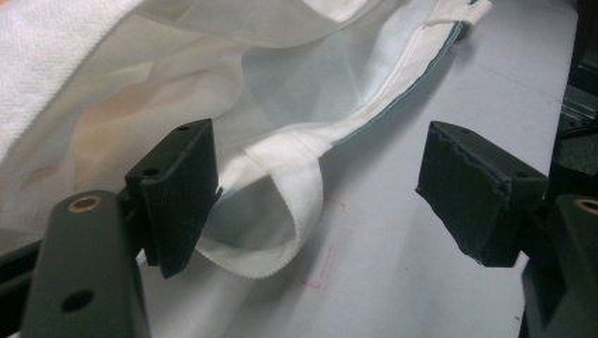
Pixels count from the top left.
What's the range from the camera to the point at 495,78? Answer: roughly 8.4in
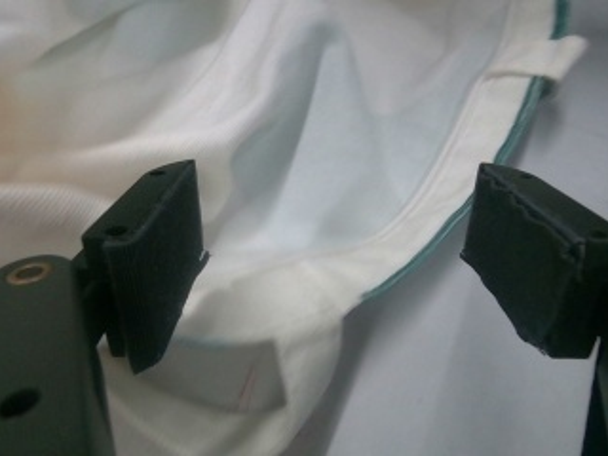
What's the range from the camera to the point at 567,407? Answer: roughly 5.6in
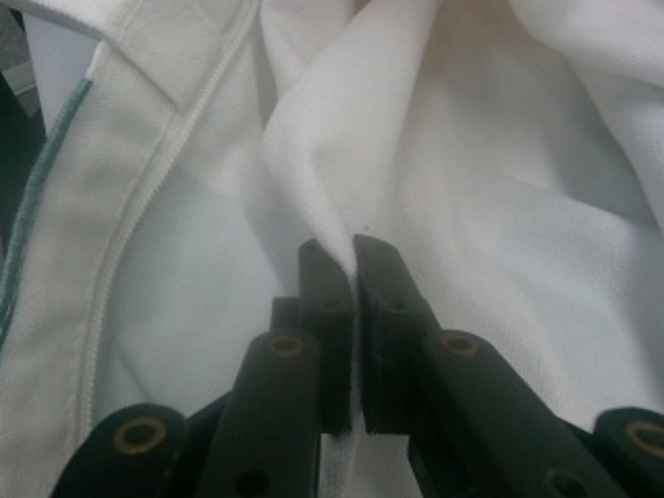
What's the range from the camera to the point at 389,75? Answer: roughly 5.9in
